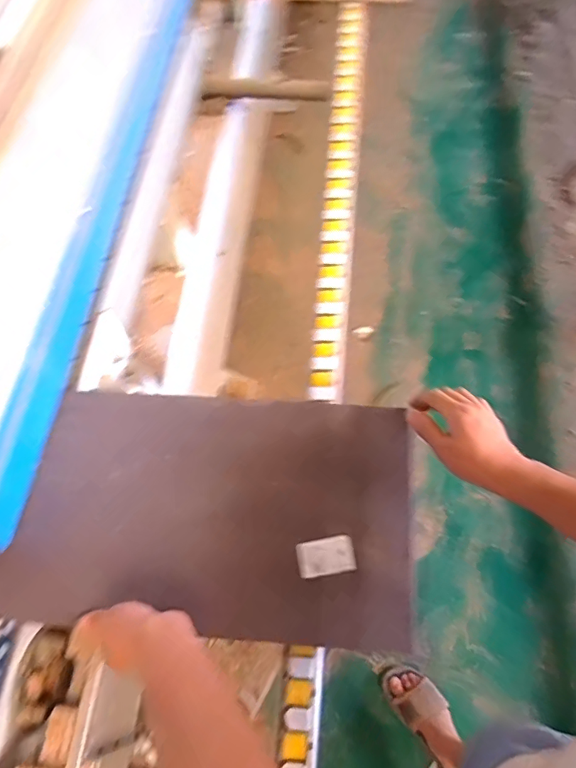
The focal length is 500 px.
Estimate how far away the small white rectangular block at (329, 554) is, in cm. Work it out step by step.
Edge pixels: (297, 563), (354, 551)
Real size: about 6.9 cm
Size in the image = sqrt((354 - 297)^2 + (563 - 551)^2) = 58 px
Depth = focal length * real size / size in the image = 500 * 6.9 / 58 = 59.5 cm
